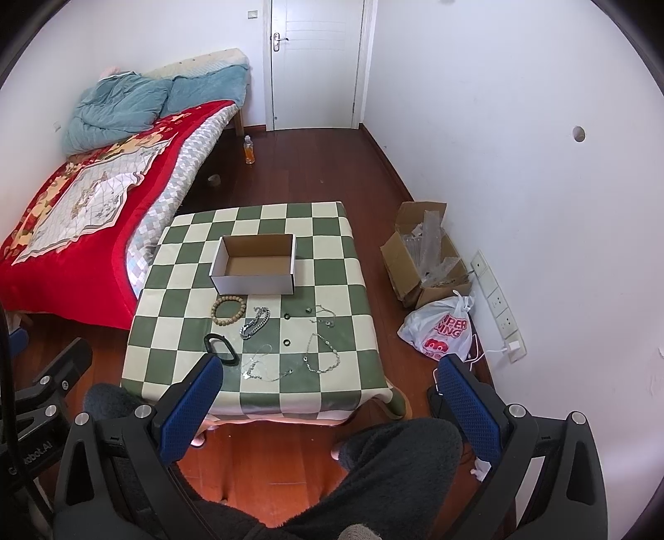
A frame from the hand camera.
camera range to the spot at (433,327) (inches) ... 34.0
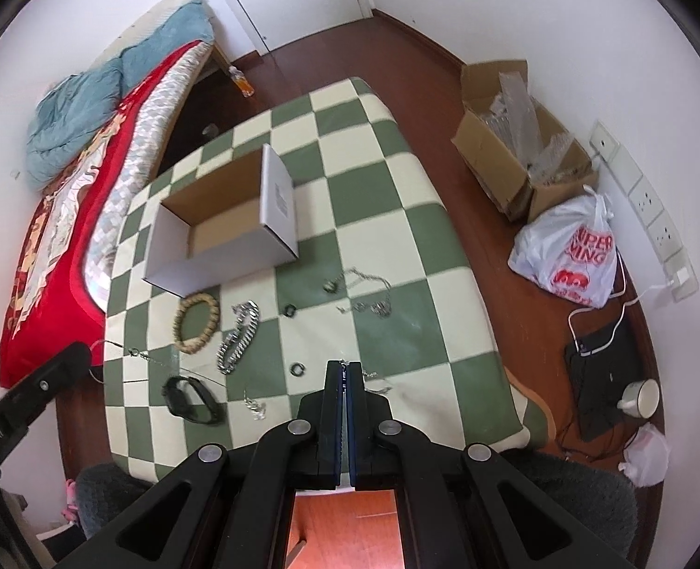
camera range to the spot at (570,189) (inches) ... 19.5
